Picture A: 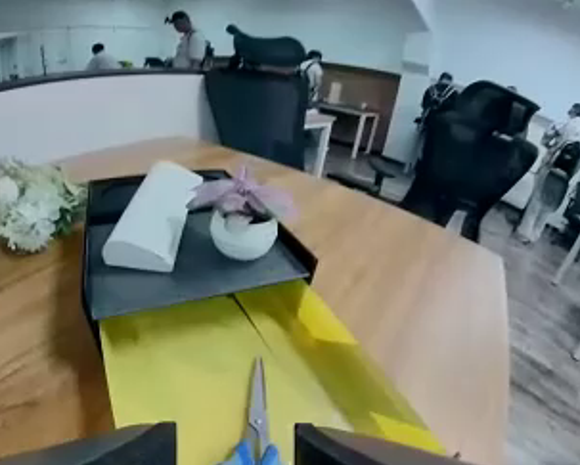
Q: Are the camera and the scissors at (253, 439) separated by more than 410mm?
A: No
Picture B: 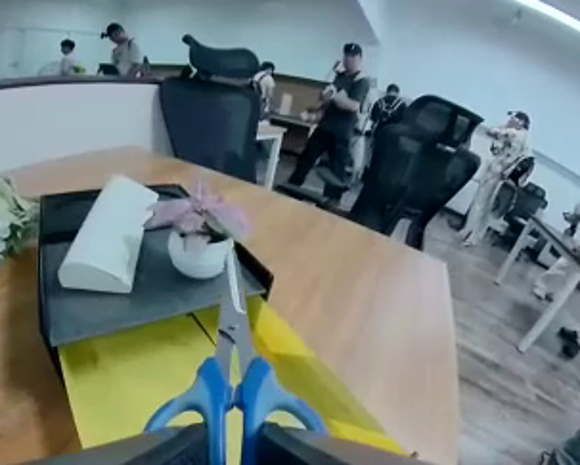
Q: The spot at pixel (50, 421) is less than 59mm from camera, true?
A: No
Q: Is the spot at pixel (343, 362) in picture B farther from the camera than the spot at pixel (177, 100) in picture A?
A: No
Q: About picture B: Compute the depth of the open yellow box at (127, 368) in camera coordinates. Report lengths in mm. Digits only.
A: 205
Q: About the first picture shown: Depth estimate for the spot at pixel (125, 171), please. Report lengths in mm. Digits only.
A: 590
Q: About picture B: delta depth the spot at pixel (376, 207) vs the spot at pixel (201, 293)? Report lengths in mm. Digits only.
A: 1052
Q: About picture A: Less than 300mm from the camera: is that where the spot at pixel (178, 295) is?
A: Yes
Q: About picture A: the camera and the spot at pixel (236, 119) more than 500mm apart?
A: Yes
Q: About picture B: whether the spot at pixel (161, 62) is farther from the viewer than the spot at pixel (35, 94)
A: Yes
